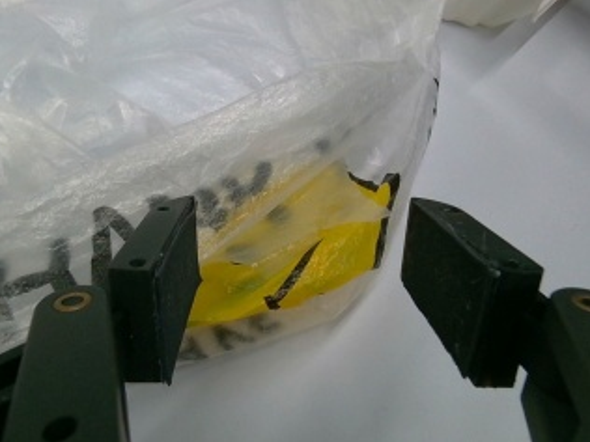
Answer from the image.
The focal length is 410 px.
the spot at pixel (488, 344) vs the spot at pixel (8, 219) farther - The spot at pixel (8, 219)
the spot at pixel (127, 116) depth - 0.153 m
range to the spot at pixel (434, 366) - 0.170 m
depth order the spot at pixel (396, 213) vs the spot at pixel (12, 282) - farther - The spot at pixel (396, 213)
the spot at pixel (428, 235) distance to camera - 0.099 m
